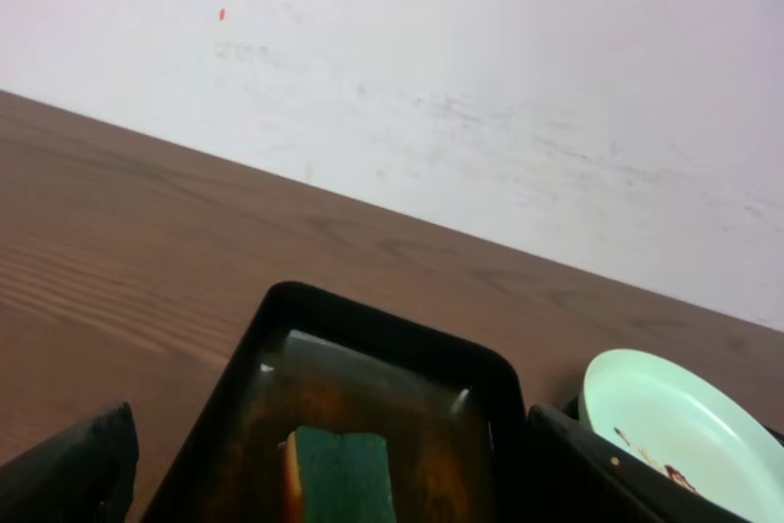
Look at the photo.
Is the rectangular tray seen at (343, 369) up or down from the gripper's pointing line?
down
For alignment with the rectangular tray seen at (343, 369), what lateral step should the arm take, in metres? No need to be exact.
right by 0.01 metres
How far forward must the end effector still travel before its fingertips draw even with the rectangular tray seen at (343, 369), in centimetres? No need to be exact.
20 centimetres
